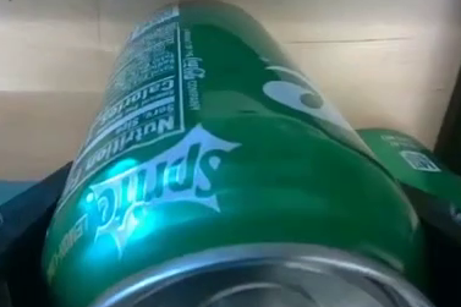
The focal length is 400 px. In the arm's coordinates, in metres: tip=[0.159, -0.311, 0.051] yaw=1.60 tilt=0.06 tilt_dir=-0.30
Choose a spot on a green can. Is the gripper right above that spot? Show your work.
Green can: pixel (234, 188)
Going straight down, the gripper lands at: (209, 101)
Gap right in the picture ≈ -0.002 m
Gap up in the picture ≈ 0.029 m, after correcting for the viewing angle (in raw pixels, the point is below the landing spot)
Picture right, in the arm's axes = (cos(yaw), sin(yaw)) = (cos(1.60), sin(1.60)) = (-0.029, 1.000)
Picture up, in the arm's axes = (-sin(yaw), cos(yaw)) = (-1.000, -0.029)
Move = gap right × picture right + gap up × picture up = -0.002 × (-0.029, 1.000) + 0.029 × (-1.000, -0.029) = (-0.029, -0.003) m
Goal = tip + move = (0.159, -0.311) + (-0.029, -0.003) = (0.130, -0.314) m
Distance to move = √((-0.029)² + (-0.003)²) = 0.029 m
Lined up (within 0.02 m)? 0.029 ≥ 0.02, so no
